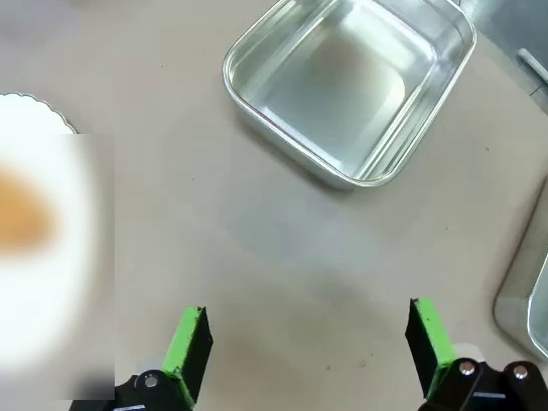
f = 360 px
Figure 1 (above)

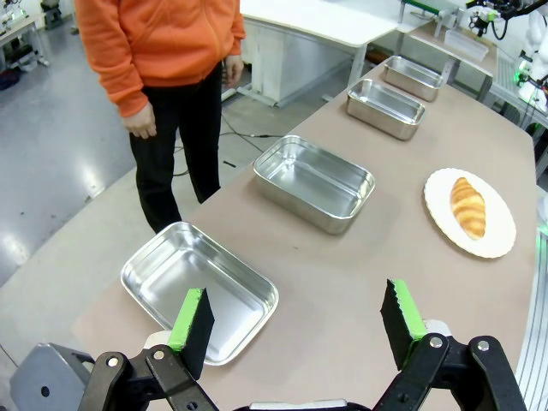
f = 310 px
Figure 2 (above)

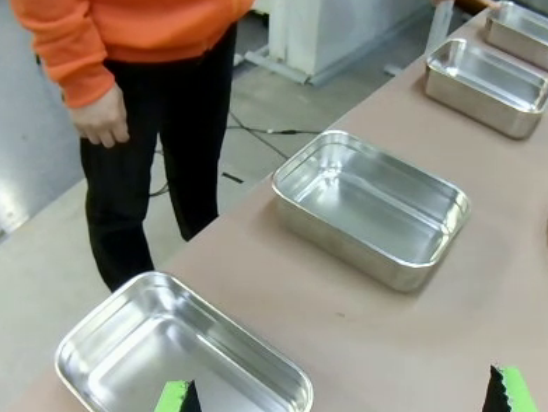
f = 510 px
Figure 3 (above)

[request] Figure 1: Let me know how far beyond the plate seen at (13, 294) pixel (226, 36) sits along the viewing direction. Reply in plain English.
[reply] Seen from the camera, pixel (226, 36) lies further off than the plate seen at (13, 294) by about 2.0in.
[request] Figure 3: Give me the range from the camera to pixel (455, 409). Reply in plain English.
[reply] The distance from the camera to pixel (455, 409) comes out to 15.3in.
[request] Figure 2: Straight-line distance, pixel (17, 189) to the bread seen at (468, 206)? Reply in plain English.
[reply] As the crow flies, pixel (17, 189) to the bread seen at (468, 206) is 88.9in.
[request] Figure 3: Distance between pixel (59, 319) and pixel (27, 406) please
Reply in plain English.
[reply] Pixel (27, 406) lies at a distance from pixel (59, 319) of about 42.9in.
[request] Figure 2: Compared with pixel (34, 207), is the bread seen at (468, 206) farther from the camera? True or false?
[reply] false
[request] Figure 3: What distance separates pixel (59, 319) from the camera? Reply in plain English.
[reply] Pixel (59, 319) lies at roughly 54.1in from the camera.
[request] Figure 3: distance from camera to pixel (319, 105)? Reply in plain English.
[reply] From the look of it, pixel (319, 105) is 84.1in from the camera.
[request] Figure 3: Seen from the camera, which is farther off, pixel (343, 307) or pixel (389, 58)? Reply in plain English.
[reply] Of pixel (343, 307) and pixel (389, 58), the one farther from the camera is pixel (389, 58).
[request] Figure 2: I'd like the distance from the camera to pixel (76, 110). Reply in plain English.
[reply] Seen from the camera, pixel (76, 110) lies at a depth of 80.5in.
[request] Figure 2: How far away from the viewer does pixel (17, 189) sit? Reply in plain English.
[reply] The depth of pixel (17, 189) is 59.5in.
